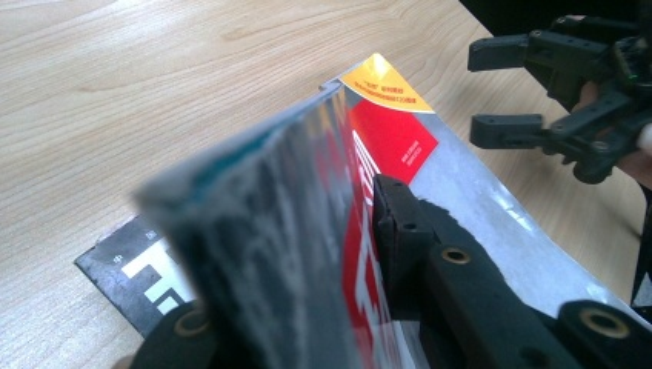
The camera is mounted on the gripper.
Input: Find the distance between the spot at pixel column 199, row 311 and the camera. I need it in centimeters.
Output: 6.2 centimetres.
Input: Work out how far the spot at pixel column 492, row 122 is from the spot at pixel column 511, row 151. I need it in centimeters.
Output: 11.4 centimetres.
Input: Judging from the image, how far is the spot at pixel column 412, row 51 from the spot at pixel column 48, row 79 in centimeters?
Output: 26.7 centimetres.
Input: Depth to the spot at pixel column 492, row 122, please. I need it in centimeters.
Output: 20.4 centimetres.
